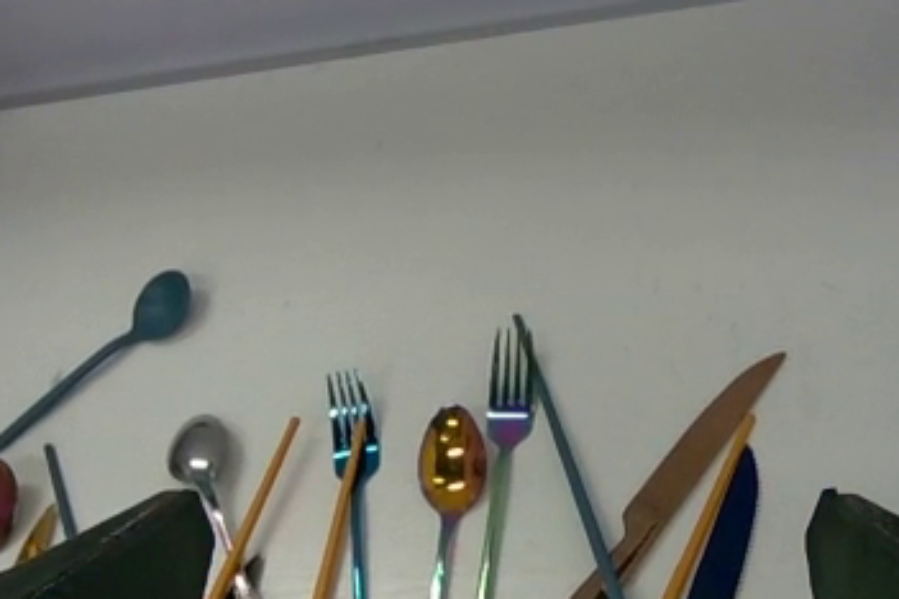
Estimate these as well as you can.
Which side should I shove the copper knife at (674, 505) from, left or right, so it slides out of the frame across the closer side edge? left
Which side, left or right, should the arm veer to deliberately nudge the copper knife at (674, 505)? right
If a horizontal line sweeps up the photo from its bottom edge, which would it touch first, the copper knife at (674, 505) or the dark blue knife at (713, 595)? the dark blue knife
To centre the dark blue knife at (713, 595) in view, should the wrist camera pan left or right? right
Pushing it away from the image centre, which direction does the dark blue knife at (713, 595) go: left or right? right
